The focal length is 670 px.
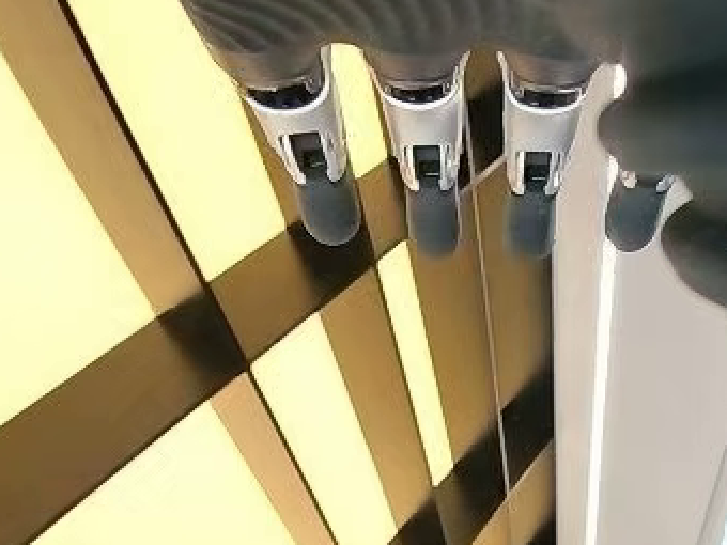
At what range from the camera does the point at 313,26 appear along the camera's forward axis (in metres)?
0.090

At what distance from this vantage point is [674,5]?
0.180 feet

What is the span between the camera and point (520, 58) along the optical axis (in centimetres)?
12.1

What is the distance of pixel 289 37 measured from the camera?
0.093m

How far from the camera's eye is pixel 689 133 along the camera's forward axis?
0.059 meters
